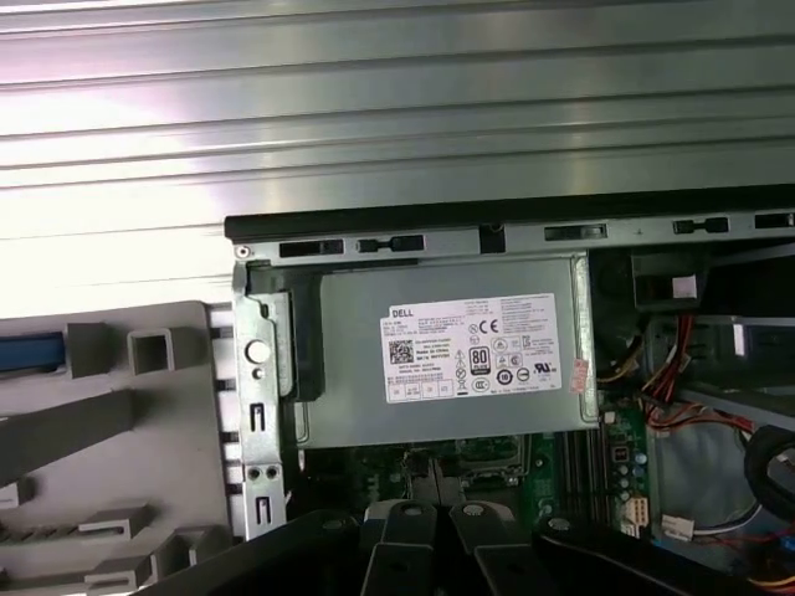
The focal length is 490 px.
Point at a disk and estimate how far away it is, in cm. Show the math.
Position in the image: (26, 352)
Endpoints: (32, 335), (33, 370)
Span in the image = sqrt((33 - 32)^2 + (370 - 335)^2) = 35 px
Actual span ≈ 2.2 cm
Distance from the camera = focal length * actual span / span in the image = 490 * 2.2 / 35 = 30.8 cm
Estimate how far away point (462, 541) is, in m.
0.102
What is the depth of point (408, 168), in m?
0.376
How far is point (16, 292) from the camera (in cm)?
37.1
